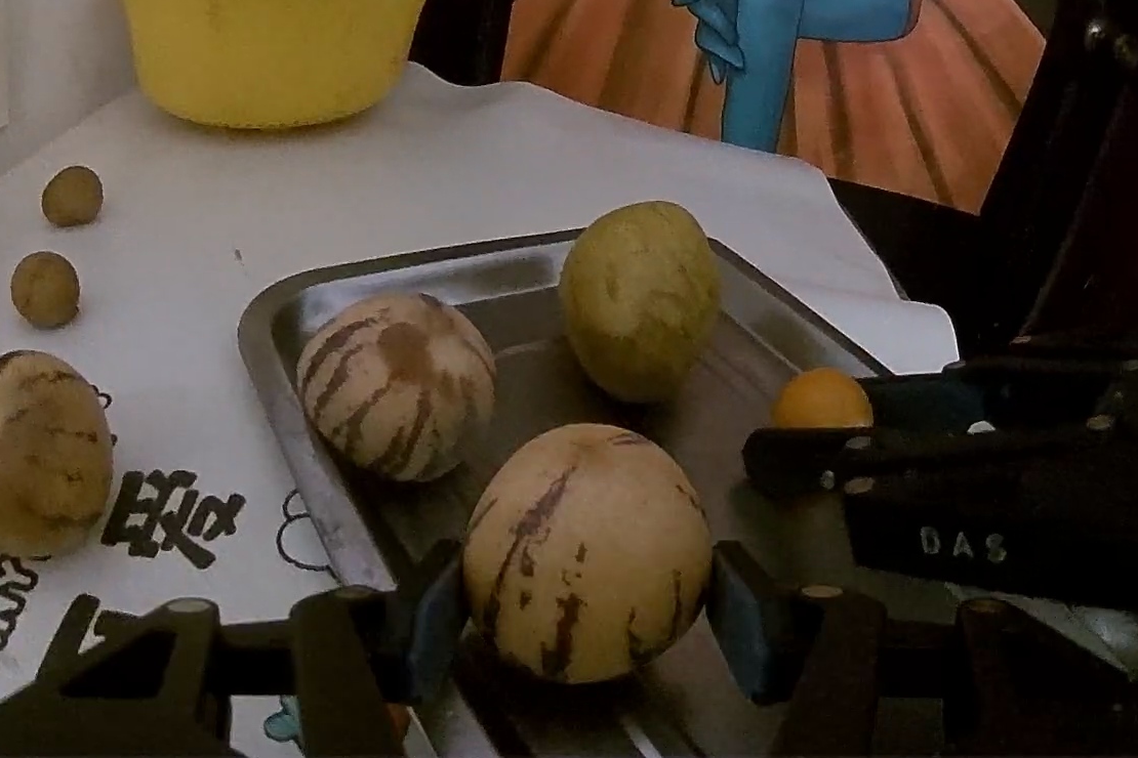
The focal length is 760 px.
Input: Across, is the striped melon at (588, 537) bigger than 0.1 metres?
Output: No.
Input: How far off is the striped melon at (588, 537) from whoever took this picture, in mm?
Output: About 128 millimetres.
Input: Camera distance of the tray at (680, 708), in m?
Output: About 0.160 metres.
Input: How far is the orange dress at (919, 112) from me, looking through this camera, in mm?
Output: About 762 millimetres.
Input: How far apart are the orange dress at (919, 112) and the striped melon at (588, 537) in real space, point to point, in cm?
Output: About 80.6 centimetres.
